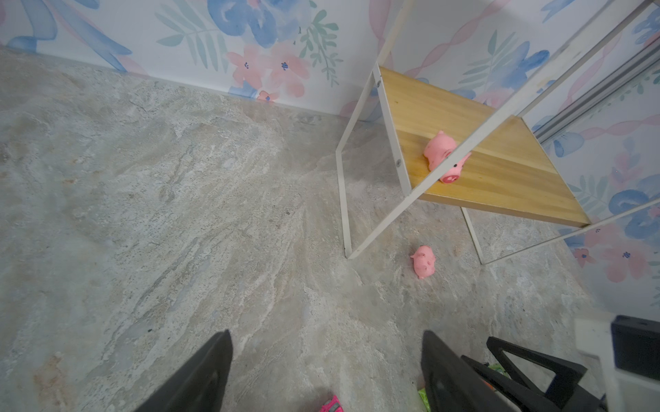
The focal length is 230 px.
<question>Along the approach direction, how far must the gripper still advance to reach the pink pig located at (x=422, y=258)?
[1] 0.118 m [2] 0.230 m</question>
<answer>[2] 0.230 m</answer>
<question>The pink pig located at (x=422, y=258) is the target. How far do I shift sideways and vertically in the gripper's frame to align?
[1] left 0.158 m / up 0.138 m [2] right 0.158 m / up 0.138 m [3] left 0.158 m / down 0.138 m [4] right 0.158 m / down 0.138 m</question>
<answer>[4] right 0.158 m / down 0.138 m</answer>
